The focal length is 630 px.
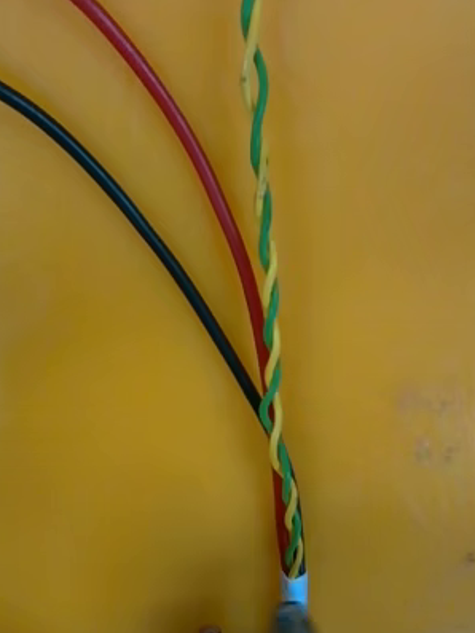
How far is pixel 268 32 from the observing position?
7.6 cm

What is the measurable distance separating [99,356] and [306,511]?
0.138ft

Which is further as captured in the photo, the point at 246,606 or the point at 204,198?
the point at 246,606

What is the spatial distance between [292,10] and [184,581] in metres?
0.09

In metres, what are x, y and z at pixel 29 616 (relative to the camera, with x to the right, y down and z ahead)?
(-0.038, 0.054, 0.106)

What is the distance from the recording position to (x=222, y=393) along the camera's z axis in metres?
0.09

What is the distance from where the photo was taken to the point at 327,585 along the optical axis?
10.6cm

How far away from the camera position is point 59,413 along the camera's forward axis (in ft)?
0.30

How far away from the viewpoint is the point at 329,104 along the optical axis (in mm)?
79

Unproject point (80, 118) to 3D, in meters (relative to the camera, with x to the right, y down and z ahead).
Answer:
(-0.019, -0.024, 0.078)

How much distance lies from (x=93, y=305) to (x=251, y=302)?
22 mm

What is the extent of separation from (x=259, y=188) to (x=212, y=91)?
0.01 metres

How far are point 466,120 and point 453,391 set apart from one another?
37 mm

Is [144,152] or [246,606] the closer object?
[144,152]

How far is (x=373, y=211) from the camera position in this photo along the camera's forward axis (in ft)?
0.28

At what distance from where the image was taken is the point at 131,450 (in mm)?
95

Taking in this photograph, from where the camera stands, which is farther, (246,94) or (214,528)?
(214,528)

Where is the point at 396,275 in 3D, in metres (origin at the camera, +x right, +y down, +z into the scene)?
(0.021, -0.005, 0.087)

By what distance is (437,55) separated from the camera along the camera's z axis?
78mm

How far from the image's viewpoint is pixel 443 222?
3.34 inches
